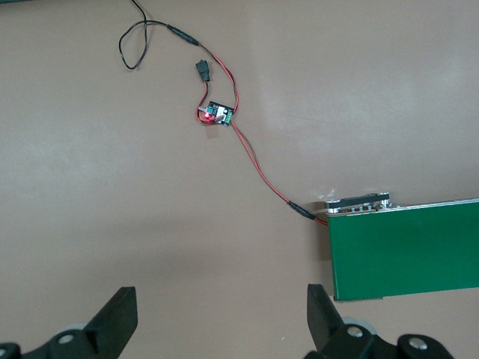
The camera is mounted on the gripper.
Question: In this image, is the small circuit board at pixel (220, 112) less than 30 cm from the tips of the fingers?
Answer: no

